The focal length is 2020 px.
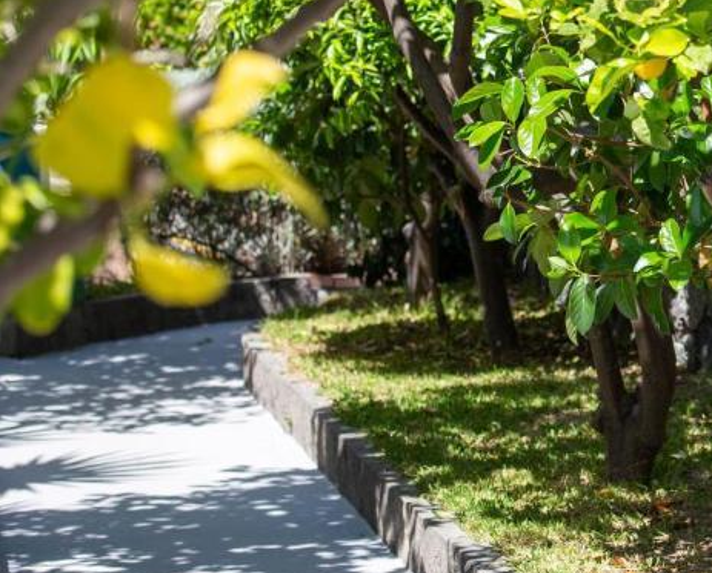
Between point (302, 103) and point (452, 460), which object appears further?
point (302, 103)

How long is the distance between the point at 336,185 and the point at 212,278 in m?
10.8

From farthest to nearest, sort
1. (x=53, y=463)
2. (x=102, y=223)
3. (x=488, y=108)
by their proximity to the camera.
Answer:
(x=53, y=463) → (x=488, y=108) → (x=102, y=223)

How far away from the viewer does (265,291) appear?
1427cm

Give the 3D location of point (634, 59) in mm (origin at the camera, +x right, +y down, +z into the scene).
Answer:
(635, -519, 4580)

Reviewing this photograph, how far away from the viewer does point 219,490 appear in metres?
9.19

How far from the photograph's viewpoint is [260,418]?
35.5 ft

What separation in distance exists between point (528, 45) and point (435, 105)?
0.74 meters

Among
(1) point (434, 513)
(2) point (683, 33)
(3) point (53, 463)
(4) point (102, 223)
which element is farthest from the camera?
(3) point (53, 463)

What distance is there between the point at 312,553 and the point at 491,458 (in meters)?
0.97

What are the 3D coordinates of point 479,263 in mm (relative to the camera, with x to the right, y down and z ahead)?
(671, -126, 11019)

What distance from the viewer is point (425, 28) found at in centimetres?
895

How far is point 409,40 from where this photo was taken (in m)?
7.60

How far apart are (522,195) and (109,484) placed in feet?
8.80

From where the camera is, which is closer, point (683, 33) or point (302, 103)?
point (683, 33)

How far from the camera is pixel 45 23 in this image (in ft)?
5.72

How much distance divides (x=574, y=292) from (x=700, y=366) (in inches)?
168

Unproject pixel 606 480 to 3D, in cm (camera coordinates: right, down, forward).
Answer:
(100, 77, 804)

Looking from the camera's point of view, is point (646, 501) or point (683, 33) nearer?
point (683, 33)

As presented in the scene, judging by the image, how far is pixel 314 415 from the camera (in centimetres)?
973

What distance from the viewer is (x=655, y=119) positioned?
510cm

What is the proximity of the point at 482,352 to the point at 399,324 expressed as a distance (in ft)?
3.60

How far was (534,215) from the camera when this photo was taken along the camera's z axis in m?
6.37
